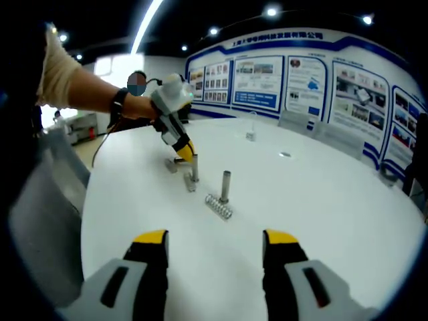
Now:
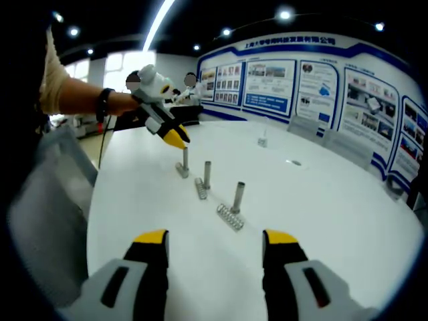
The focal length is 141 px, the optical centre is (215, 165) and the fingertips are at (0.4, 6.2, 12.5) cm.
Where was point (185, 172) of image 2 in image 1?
[174, 168]
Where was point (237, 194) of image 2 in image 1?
[224, 183]
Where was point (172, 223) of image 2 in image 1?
[168, 220]
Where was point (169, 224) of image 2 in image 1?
[166, 222]
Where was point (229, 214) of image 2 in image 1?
[217, 204]
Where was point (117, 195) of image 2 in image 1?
[110, 194]
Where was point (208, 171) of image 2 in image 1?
[195, 164]
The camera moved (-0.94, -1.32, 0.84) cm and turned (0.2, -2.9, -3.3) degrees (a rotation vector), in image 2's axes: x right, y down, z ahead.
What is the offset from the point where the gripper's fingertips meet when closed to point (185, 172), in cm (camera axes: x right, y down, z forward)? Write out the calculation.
In image 1: (174, 168)
Lens distortion: small
With the camera's turn undone = (174, 168) rotated by (-0.2, 2.9, 3.3) degrees = (182, 166)
Parallax in y = 166 - 172 = -6 px, too small to triangulate
Depth by eye: about 31.2 cm
Right of the camera: about -6.9 cm
Down from the camera: about 1.7 cm
From the fingertips = (right, down, depth) - fingertips = (-6.9, 1.7, 31.2) - (0.4, 6.2, 12.5) = (-7.3, -4.5, 18.7) cm
If I closed now, would that point be between the fingertips? no
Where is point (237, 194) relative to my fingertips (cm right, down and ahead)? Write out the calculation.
In image 1: (224, 183)
Lens distortion: small
With the camera's turn undone = (224, 183) rotated by (-0.2, 2.9, 3.3) degrees = (230, 184)
Parallax in y = 184 - 194 = -10 px
Pixels from centre = 184 - 165 = 19 px
Depth = (focal length * move down - pixels from centre * move ahead) / parallax = (141 * (-1.32) - 19 * 0.84) / (-10) = (-186.12 - 15.96) / (-10) = -202.08 / (-10) = 20.2 cm
Right of the camera: about 3.1 cm
Down from the camera: about 4.3 cm
From the fingertips = (right, down, depth) - fingertips = (3.1, 4.3, 20.2) - (0.4, 6.2, 12.5) = (2.7, -1.9, 7.7) cm
If I closed now, would that point be between the fingertips? no
